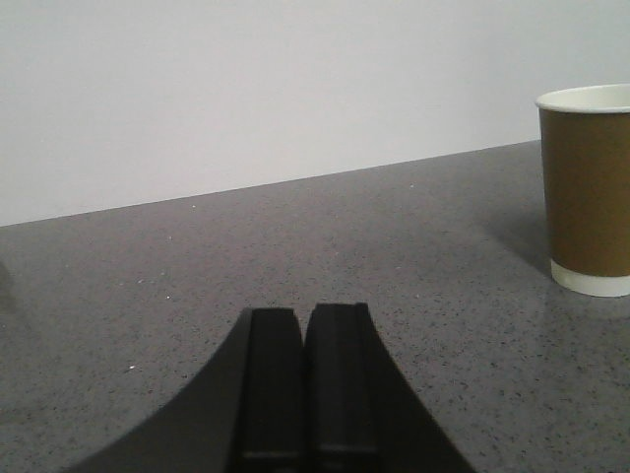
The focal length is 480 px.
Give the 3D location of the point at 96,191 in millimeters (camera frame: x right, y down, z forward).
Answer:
(-293, -38, 694)

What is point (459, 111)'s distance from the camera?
710mm

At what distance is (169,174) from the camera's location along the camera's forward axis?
0.697 m

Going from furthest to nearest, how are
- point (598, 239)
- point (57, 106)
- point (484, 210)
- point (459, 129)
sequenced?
point (459, 129)
point (57, 106)
point (484, 210)
point (598, 239)

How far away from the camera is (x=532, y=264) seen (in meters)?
0.390

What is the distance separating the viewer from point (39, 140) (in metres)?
0.661

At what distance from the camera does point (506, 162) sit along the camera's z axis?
0.654 meters

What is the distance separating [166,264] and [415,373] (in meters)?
0.280

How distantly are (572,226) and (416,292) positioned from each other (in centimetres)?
11.6

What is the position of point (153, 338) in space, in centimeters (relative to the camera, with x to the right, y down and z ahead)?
(-10.8, 8.6, 35.3)

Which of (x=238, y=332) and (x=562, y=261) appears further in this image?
(x=562, y=261)

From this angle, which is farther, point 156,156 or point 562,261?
point 156,156

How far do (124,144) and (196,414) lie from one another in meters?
0.658

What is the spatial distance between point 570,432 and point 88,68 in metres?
0.646

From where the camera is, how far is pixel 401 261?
0.422 m

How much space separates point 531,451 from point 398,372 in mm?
185

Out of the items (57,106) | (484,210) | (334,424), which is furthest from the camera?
(57,106)

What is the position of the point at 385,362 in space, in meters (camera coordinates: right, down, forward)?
(0.015, 0.027, 0.091)

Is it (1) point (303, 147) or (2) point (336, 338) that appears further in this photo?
(1) point (303, 147)

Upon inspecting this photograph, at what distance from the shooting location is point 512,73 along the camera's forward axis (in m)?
0.699

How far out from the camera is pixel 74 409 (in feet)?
0.960

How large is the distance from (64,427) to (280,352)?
24.6 centimetres

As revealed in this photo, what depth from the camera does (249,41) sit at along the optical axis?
0.649 m
